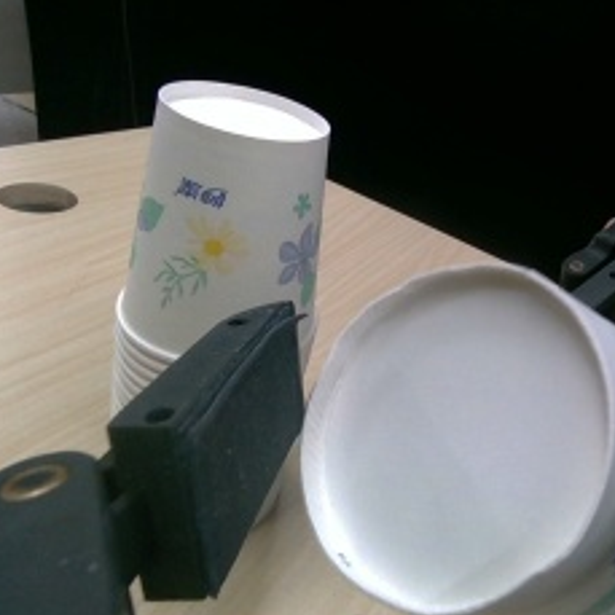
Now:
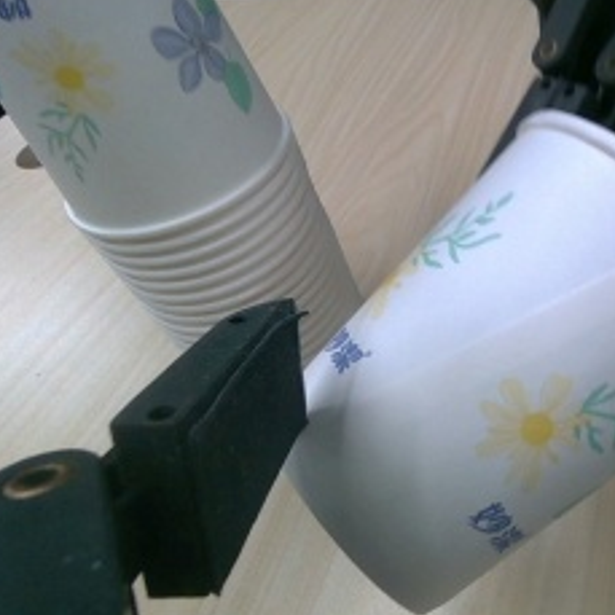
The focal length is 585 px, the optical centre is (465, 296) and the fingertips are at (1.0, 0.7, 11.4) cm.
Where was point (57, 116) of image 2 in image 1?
[184, 264]
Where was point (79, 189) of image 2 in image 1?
[154, 310]
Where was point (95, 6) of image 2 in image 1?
[262, 217]
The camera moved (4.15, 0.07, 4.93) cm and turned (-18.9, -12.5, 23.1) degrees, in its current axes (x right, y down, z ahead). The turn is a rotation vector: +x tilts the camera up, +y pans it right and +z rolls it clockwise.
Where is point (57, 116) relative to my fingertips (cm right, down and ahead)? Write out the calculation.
In image 1: (184, 264)
Lens distortion: small
Without the rotation = (184, 264) rotated by (18.9, 12.5, -23.1) degrees = (289, 163)
Parallax in x = 289 - 57 = 232 px
Pixels from centre = 289 - 465 = -176 px
Depth = (focal length · move right - pixels from centre · move ahead) / parallax = (585 · 4.15 - (-176) · 4.93) / 232 = (2427.75 - (-867.68)) / 232 = 3295.43 / 232 = 14.2 cm
Right of the camera = (x - centre x) · depth / focal length = (57 - 465) · 14.2 / 585 = -9.9 cm
Down from the camera = (y - centre y) · depth / focal length = (116 - 296) · 14.2 / 585 = -4.4 cm
Offset = (right, down, depth) - fingertips = (-9.9, -4.4, 14.2) - (1.0, 0.7, 11.4) = (-10.9, -5.1, 2.8) cm
Is that point where the fingertips would close? no
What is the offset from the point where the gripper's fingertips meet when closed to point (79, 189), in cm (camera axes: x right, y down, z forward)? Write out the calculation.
In image 1: (154, 310)
Lens distortion: small
Without the rotation = (154, 310) rotated by (18.9, 12.5, -23.1) degrees = (288, 214)
Parallax in x = 288 - 79 = 209 px
Pixels from centre = 288 - 465 = -177 px
Depth = (focal length · move right - pixels from centre · move ahead) / parallax = (585 · 4.15 - (-177) · 4.93) / 209 = (2427.75 - (-872.61)) / 209 = 3300.36 / 209 = 15.8 cm
Right of the camera = (x - centre x) · depth / focal length = (79 - 465) · 15.8 / 585 = -10.4 cm
Down from the camera = (y - centre y) · depth / focal length = (189 - 296) · 15.8 / 585 = -2.9 cm
Offset = (right, down, depth) - fingertips = (-10.4, -2.9, 15.8) - (1.0, 0.7, 11.4) = (-11.4, -3.6, 4.4) cm
Is that point where the fingertips would close? no
